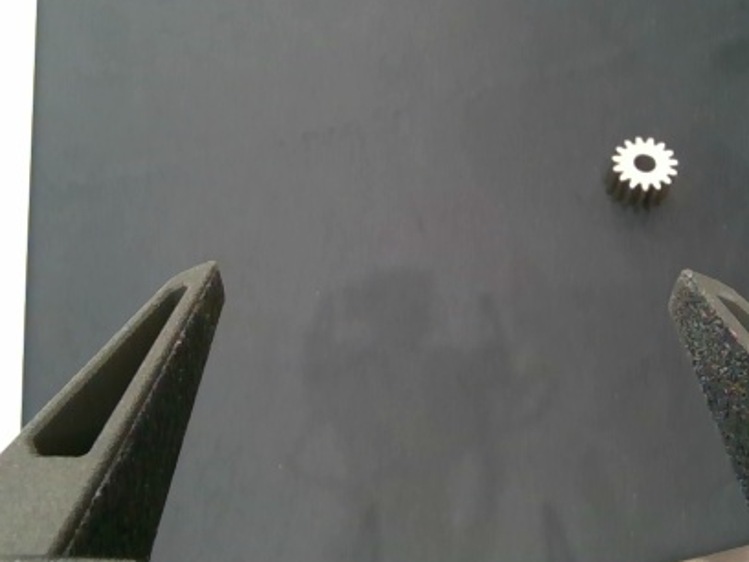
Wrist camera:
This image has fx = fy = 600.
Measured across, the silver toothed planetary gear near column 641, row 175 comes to 4.3 centimetres.
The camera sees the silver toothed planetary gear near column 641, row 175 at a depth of 39.9 centimetres.
